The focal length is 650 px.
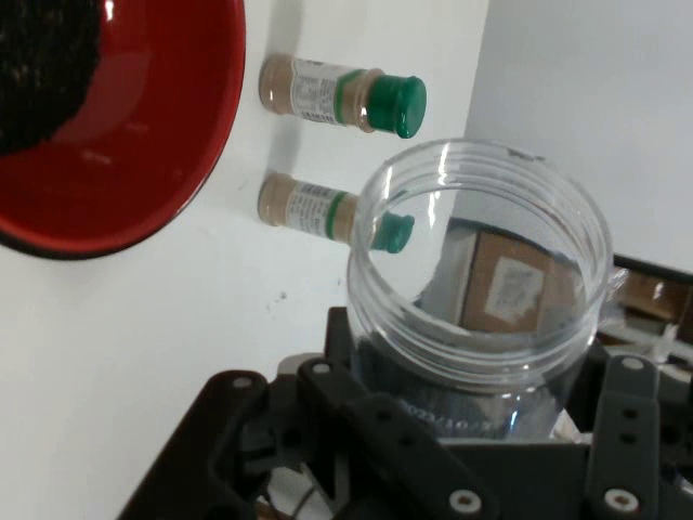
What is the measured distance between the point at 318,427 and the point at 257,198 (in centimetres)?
32.3

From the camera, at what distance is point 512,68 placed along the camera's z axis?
0.951m

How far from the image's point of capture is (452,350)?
14.5cm

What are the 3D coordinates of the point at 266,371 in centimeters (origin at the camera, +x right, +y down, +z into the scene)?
(-6.4, 9.0, 52.6)

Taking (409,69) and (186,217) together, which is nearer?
(186,217)

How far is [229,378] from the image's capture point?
0.462 feet

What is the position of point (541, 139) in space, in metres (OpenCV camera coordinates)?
(0.288, -0.178, 0.975)

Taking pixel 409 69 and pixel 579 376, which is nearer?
pixel 579 376

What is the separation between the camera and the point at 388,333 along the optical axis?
15.1 centimetres

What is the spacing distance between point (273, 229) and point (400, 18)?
0.750 ft

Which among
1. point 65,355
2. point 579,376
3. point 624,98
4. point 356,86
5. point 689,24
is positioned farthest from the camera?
point 624,98

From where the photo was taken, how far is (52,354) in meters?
0.323

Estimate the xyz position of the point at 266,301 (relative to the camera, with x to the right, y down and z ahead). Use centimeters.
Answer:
(-6.1, 3.2, 49.5)

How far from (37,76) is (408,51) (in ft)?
1.319

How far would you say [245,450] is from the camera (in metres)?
0.132

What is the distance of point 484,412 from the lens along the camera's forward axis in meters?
0.152

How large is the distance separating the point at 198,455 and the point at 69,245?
0.489 feet

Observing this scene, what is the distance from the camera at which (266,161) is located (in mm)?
443

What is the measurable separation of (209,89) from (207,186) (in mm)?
105

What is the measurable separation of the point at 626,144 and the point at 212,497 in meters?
0.935

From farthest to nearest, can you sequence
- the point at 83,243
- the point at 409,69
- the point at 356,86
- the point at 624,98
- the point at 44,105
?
the point at 624,98 → the point at 409,69 → the point at 356,86 → the point at 44,105 → the point at 83,243

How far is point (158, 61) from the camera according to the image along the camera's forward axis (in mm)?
298

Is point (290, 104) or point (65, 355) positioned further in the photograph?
point (290, 104)
